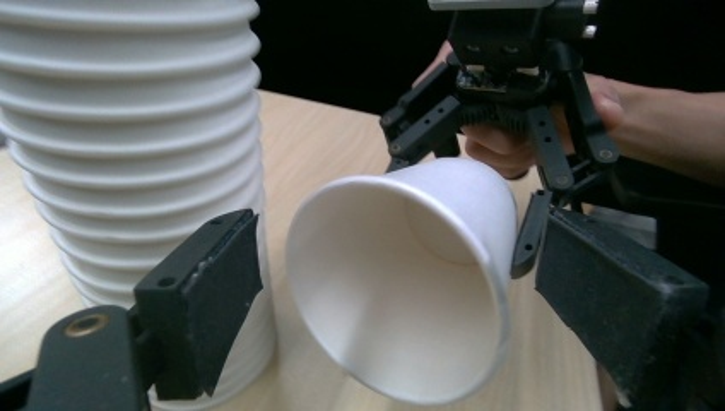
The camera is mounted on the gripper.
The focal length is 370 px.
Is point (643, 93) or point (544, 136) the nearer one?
Point (544, 136) is closer to the camera.
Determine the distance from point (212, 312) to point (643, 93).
Somewhere around 12.6 inches.
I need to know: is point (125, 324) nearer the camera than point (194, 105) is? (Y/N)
Y
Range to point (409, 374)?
It's 5.1 inches away.
